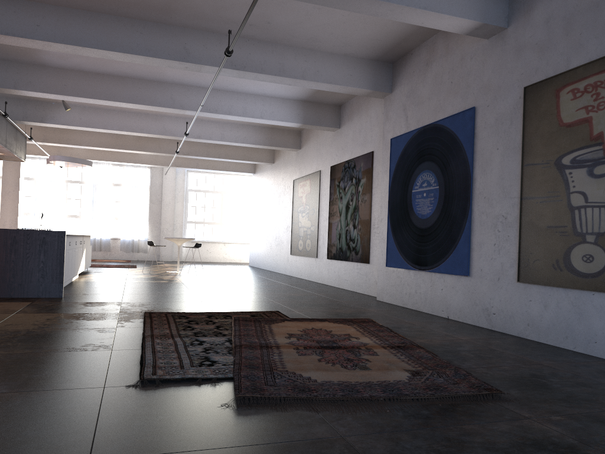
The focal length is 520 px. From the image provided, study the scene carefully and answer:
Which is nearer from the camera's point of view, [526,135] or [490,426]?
[490,426]

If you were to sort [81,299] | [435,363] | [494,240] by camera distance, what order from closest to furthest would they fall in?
1. [435,363]
2. [494,240]
3. [81,299]

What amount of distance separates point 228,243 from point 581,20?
18.6 metres

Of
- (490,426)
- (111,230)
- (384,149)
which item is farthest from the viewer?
(111,230)

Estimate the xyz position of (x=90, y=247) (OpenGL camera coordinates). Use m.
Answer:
(-5.99, -0.24, -13.36)

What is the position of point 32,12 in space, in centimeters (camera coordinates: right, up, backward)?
(-386, 299, -691)

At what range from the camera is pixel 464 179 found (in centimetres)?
667

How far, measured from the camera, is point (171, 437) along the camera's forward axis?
7.87ft

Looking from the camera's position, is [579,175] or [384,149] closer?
[579,175]

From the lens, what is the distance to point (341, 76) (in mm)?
8408

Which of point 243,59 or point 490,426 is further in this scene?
point 243,59

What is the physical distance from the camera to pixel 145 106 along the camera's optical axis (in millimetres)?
10227

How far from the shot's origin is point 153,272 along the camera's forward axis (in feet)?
45.0

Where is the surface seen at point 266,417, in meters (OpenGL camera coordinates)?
(-0.30, -0.93, -2.71)

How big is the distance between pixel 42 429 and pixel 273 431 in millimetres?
1072

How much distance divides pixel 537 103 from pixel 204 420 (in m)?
4.64

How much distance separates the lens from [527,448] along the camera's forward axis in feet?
7.96

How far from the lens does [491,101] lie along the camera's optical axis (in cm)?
622

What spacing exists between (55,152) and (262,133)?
26.4 feet

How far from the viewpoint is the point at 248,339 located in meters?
4.70

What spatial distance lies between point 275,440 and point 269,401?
0.60 metres

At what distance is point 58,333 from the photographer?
482 cm

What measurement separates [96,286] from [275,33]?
5.43 m
